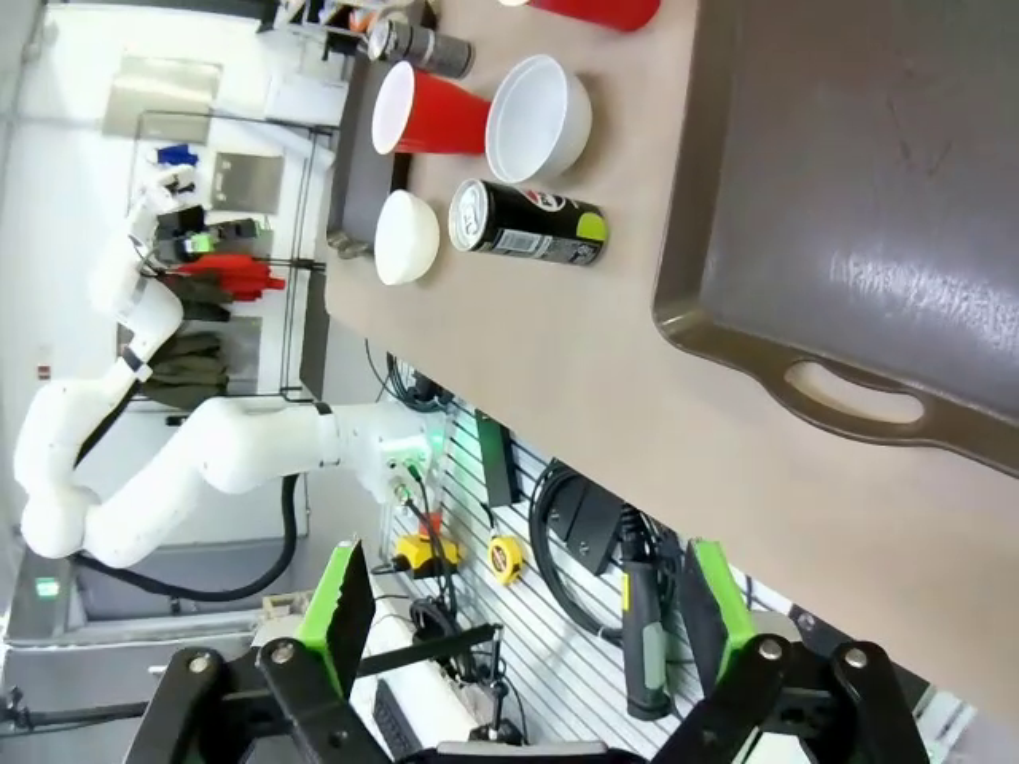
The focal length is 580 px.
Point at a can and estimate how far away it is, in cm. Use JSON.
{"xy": [497, 218], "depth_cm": 37.7}
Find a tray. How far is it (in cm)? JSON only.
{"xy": [844, 234], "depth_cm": 27.5}
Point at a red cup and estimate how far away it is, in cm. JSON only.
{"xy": [425, 115], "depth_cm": 50.9}
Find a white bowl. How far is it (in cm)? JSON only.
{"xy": [538, 120], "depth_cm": 49.5}
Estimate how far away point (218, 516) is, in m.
4.002
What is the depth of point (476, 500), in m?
0.872
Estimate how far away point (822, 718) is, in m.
0.083
